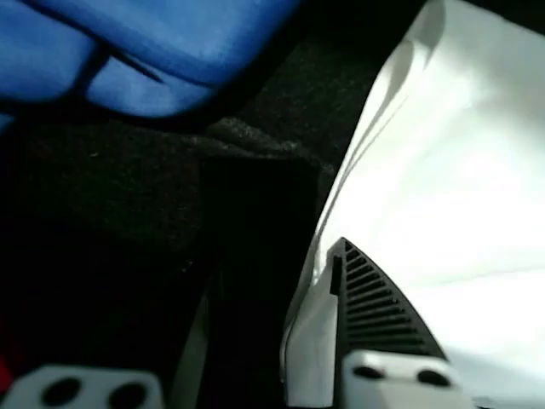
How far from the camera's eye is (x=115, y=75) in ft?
0.35

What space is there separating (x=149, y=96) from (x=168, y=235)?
48 mm

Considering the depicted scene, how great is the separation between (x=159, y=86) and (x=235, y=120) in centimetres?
2.5

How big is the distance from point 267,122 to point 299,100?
0.47 inches

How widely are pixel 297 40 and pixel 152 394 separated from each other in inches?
3.88

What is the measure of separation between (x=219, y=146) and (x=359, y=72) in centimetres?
5.0

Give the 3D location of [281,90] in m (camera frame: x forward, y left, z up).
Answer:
(0.120, -0.006, 0.034)

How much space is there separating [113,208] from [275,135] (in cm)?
5.9

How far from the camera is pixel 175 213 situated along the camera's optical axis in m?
0.13

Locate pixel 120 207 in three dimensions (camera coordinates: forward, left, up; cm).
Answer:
(12.9, 4.7, -0.3)

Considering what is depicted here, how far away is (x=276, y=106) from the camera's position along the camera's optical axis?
12.2 centimetres

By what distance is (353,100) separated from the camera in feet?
0.40

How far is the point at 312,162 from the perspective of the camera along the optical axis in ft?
0.42

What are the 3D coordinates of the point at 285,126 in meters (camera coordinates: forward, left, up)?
(0.124, -0.007, 0.023)

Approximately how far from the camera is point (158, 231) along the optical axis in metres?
0.13

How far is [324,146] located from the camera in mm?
127

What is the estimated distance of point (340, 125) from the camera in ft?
0.41

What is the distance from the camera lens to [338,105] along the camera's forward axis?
0.12 meters
